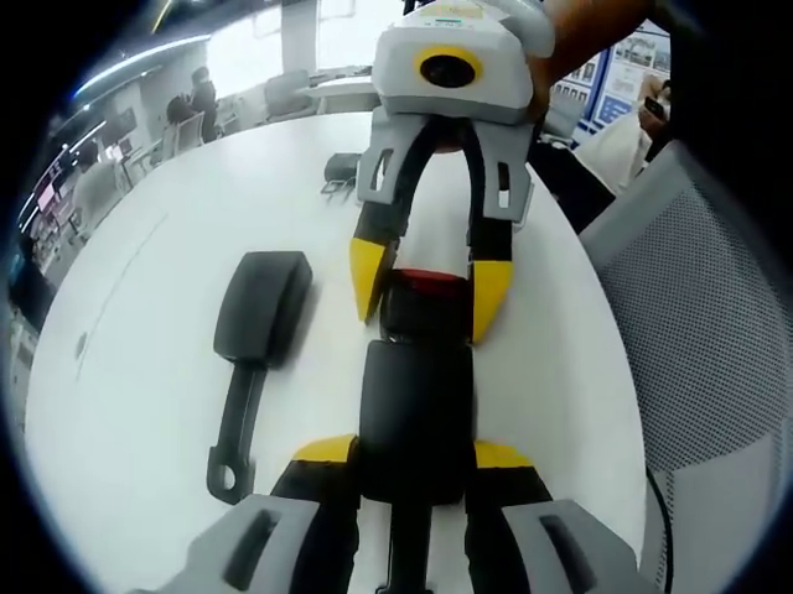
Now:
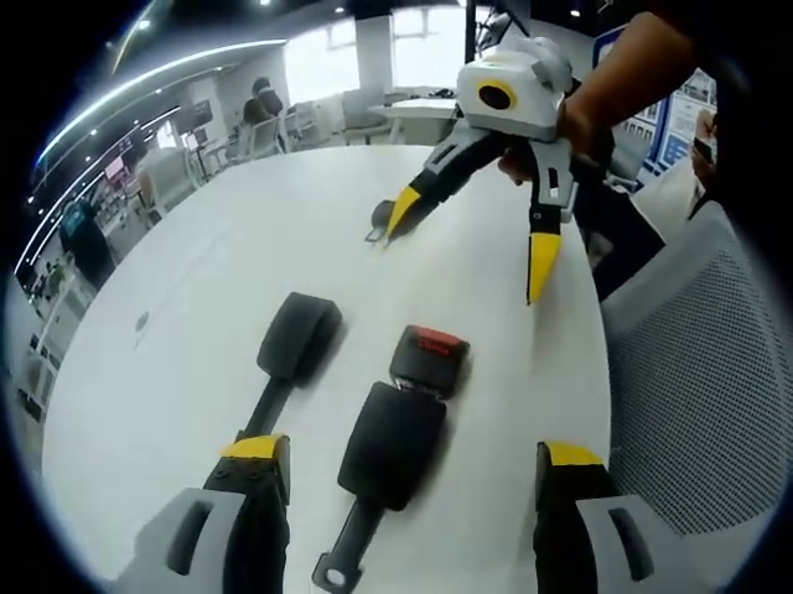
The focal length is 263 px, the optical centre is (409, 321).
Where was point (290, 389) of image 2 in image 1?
[265, 369]
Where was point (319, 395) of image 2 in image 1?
[302, 369]
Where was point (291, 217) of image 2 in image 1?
[230, 190]
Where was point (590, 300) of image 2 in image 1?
[567, 232]
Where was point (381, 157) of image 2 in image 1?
[317, 126]
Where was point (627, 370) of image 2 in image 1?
[617, 295]
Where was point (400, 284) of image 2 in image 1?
hidden
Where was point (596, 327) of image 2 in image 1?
[581, 256]
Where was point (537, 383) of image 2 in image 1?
[546, 311]
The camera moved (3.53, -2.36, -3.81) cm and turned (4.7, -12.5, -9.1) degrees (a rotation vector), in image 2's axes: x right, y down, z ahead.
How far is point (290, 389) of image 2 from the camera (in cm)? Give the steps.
Same point in image 1: (265, 369)
Lens distortion: too large to triangulate
Depth by eye ≈ 19.4 cm
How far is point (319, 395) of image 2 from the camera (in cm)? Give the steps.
Same point in image 1: (302, 369)
Lens distortion: too large to triangulate
Depth by eye ≈ 19.3 cm
